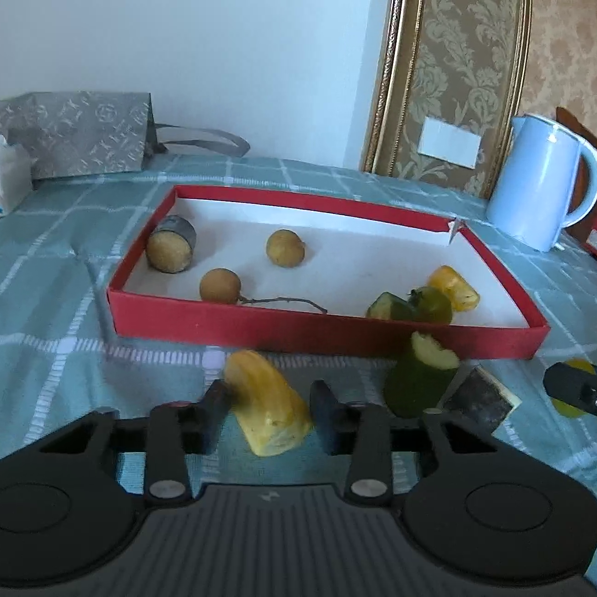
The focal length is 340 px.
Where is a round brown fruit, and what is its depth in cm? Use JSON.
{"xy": [286, 249], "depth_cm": 26.3}
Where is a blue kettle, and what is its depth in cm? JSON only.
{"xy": [531, 198], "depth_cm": 44.3}
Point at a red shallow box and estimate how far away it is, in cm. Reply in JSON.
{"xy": [363, 249], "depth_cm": 32.2}
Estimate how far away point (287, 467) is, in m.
0.14
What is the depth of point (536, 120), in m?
0.39
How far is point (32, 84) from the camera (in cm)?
53.3
